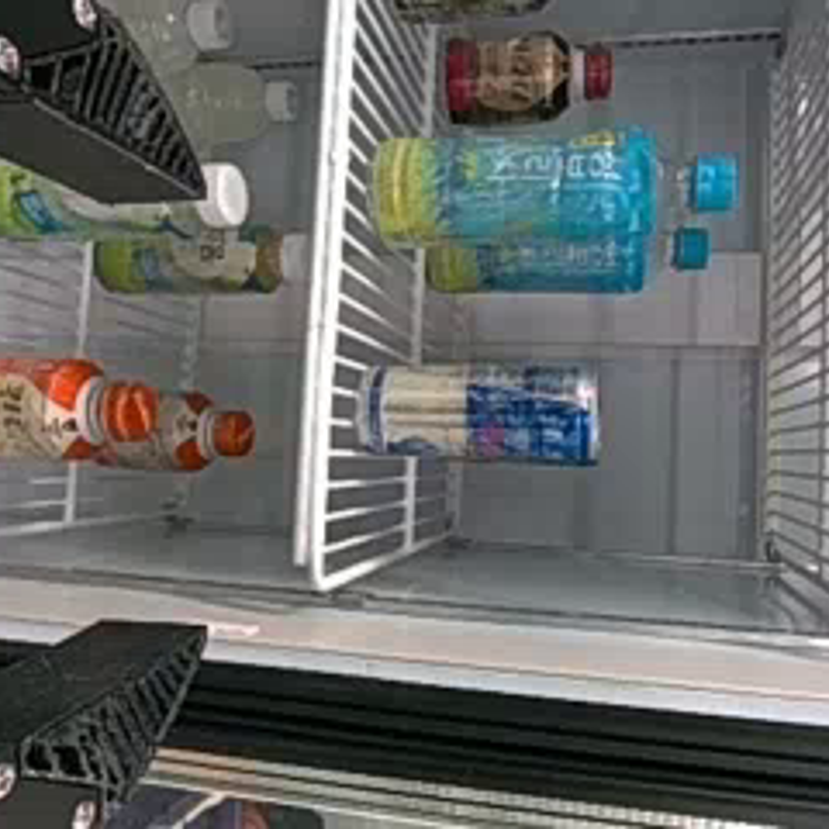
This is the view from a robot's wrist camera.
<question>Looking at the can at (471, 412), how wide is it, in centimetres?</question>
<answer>5.2 centimetres</answer>
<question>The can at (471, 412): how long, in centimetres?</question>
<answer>13.2 centimetres</answer>
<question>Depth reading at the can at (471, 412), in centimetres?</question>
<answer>41.1 centimetres</answer>
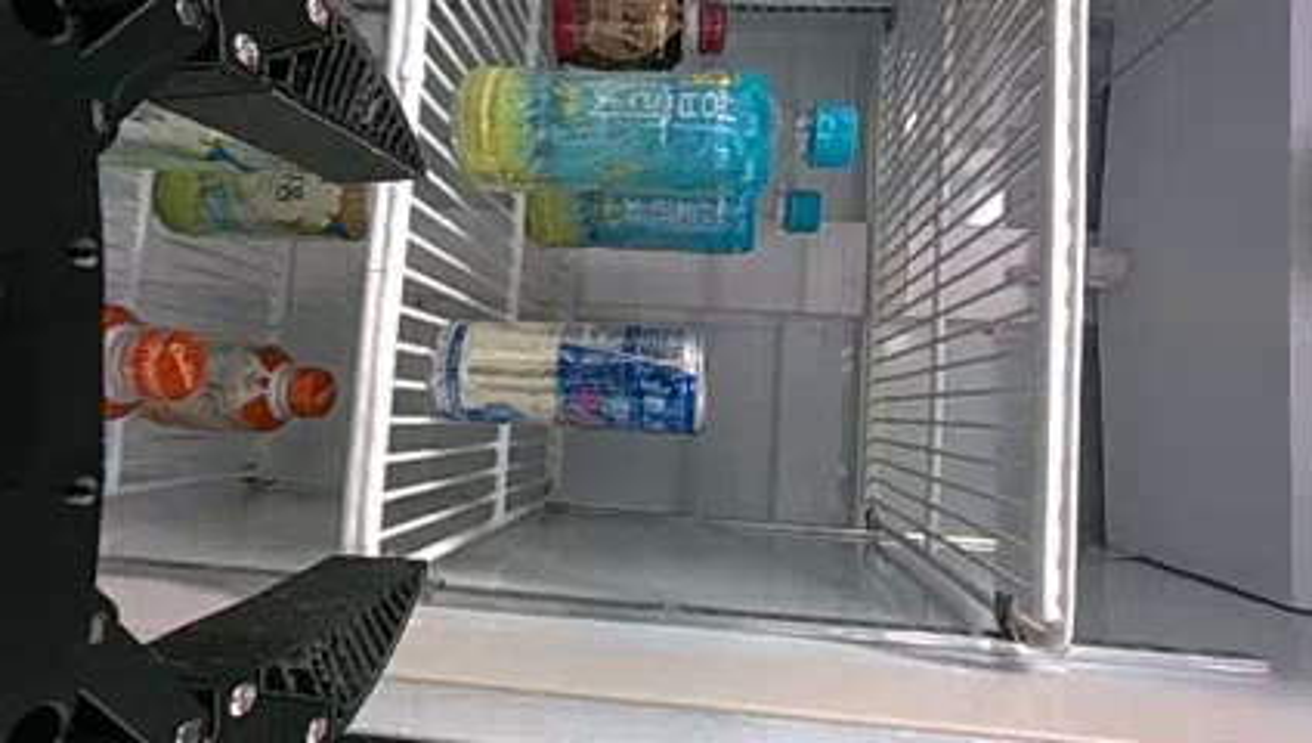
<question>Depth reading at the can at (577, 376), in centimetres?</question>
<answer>32.4 centimetres</answer>
